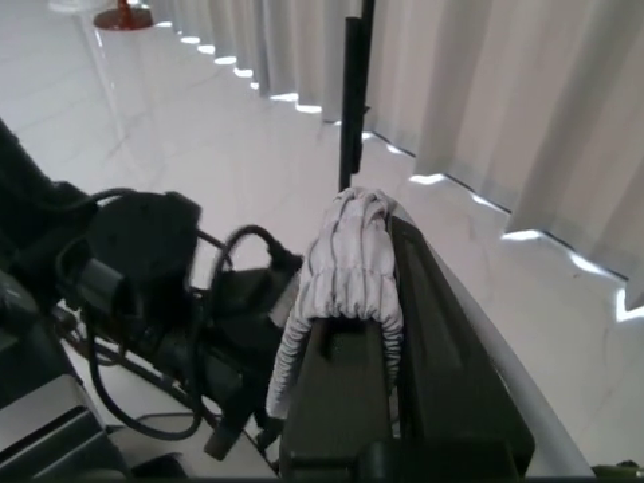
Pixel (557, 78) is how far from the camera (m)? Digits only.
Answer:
1.14
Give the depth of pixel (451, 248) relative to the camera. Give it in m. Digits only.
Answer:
1.37
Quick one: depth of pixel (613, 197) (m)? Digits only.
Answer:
1.16
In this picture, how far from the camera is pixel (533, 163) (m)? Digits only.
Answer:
1.23
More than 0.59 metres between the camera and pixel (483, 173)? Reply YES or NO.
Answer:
YES
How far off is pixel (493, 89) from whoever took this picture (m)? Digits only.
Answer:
1.30
